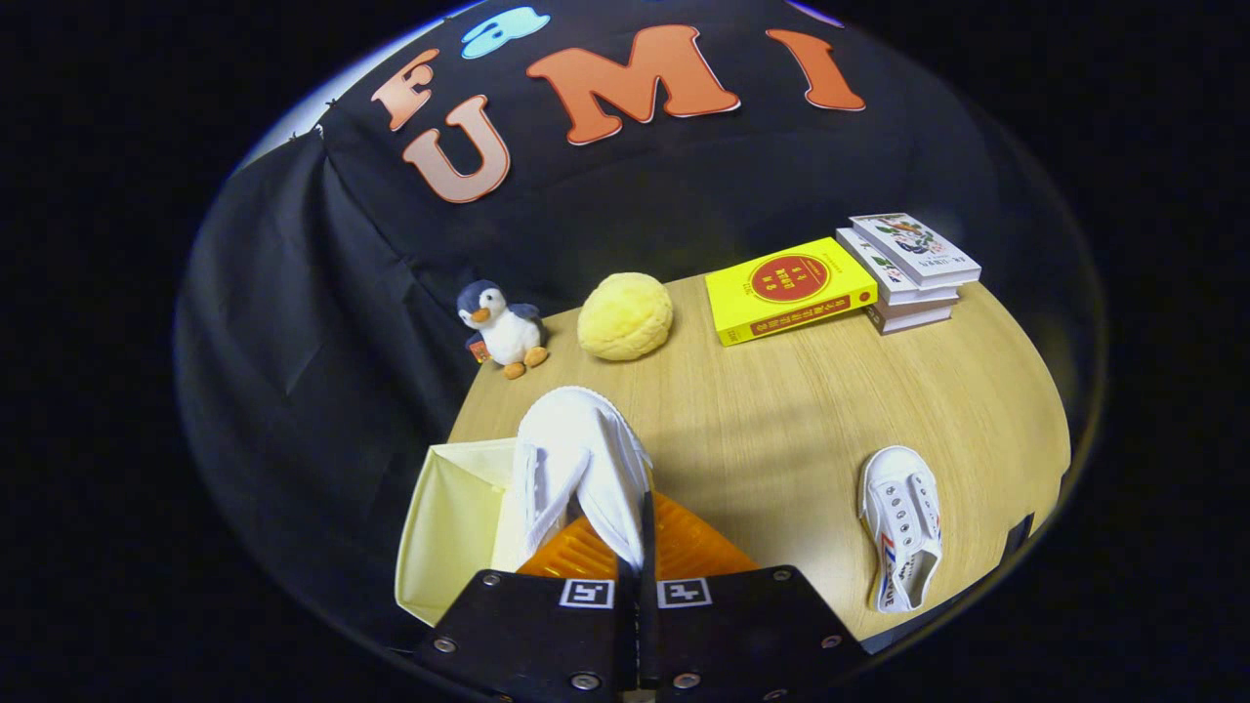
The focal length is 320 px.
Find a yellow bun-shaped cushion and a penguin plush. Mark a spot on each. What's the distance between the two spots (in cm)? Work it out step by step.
Yellow bun-shaped cushion: at (627, 310), depth ≈ 47.0 cm
Penguin plush: at (505, 323), depth ≈ 57.4 cm
Gap in the image plane ≈ 23.7 cm
Depth gap = 57.4 − 47.0 = 10.4 cm
Distance = √(gap in the image plane² + depth gap²) = √(23.7² + 10.4²) = 25.9 cm
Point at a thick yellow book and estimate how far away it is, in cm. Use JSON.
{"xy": [801, 284], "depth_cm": 42.8}
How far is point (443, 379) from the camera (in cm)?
88.8
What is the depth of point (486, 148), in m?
0.505
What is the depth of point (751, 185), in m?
0.538
